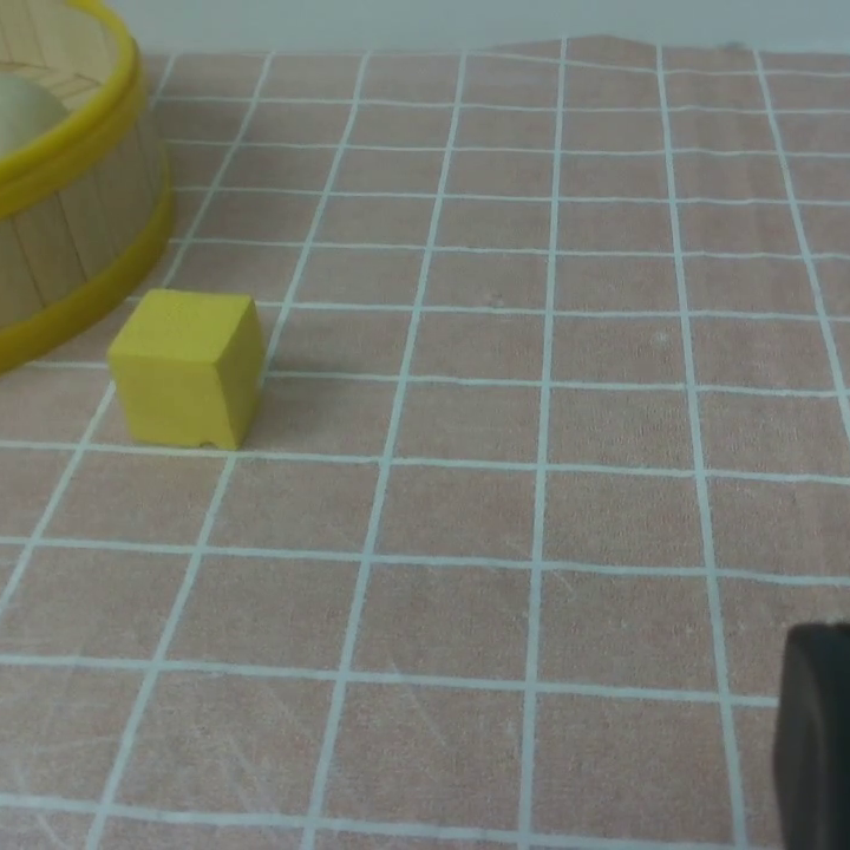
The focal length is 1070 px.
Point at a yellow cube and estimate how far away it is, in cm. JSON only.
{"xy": [188, 346], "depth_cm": 32.0}
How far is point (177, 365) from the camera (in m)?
0.317
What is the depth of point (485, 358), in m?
0.366
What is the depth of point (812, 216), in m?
0.422
